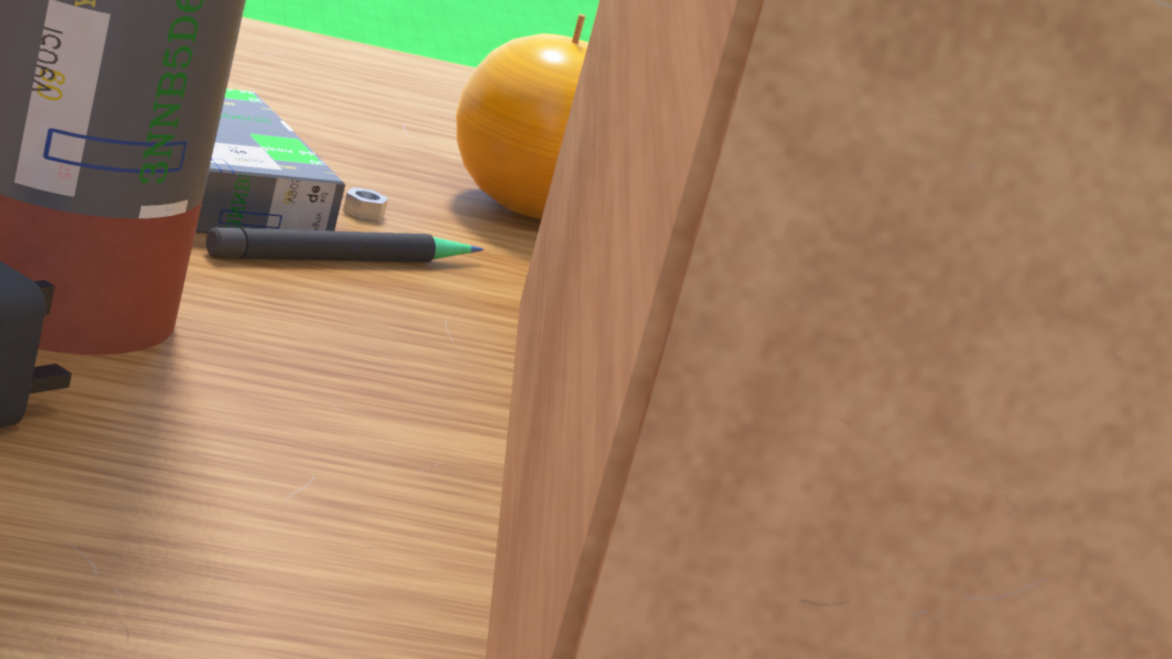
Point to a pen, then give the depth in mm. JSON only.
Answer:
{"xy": [330, 245], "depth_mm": 806}

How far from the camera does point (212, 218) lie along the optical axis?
2.640 feet

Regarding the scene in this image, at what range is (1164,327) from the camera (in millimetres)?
405

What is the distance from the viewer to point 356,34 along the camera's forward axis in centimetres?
407.7

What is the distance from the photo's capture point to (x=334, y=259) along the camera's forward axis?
81.1 cm

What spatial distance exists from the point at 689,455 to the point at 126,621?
0.19 meters

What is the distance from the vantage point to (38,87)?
26.01 inches

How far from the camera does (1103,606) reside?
42.1 cm

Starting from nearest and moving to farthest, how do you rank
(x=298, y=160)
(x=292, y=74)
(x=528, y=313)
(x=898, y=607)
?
(x=898, y=607) < (x=528, y=313) < (x=298, y=160) < (x=292, y=74)

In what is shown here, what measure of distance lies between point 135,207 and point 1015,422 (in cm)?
33.2

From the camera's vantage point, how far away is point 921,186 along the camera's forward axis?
1.303ft

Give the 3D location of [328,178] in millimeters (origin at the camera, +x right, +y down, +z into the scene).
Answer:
(-83, -48, 819)

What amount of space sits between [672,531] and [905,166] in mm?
71

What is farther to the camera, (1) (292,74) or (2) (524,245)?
(1) (292,74)

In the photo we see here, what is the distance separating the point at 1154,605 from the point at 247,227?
0.45 meters

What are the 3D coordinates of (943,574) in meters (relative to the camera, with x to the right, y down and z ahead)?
(0.059, 0.040, 0.419)

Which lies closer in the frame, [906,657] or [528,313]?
[906,657]

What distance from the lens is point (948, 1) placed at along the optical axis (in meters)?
0.39
